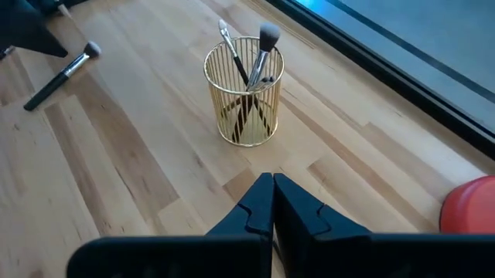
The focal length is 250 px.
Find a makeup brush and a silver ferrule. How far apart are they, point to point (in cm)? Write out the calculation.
Makeup brush: at (91, 52), depth: about 39.2 cm
Silver ferrule: at (71, 69), depth: about 37.3 cm
Offset in the image plane: about 3.6 cm
Depth offset = 39.2 - 37.3 = 1.9 cm
Total distance = sqrt(offset in the image plane^2 + depth offset^2) = sqrt(3.6^2 + 1.9^2) = 4.1 cm
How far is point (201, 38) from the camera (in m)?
0.418
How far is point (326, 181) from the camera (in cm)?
29.0
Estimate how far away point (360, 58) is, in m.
0.378
